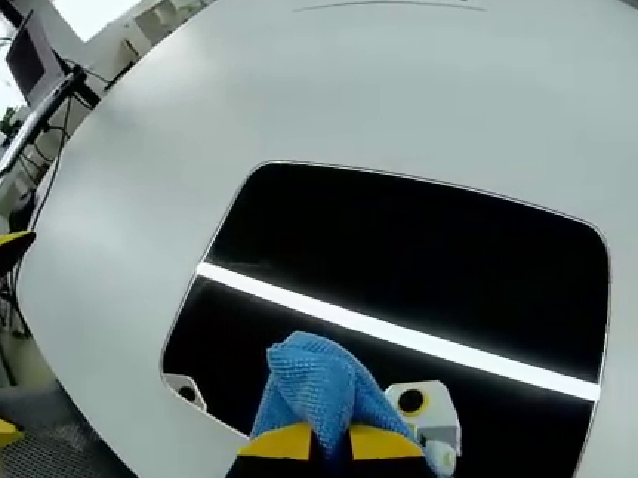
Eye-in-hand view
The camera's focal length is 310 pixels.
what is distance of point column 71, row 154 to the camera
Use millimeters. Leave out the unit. 447
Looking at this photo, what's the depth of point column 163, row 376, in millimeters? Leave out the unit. 159
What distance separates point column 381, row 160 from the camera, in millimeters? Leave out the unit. 195
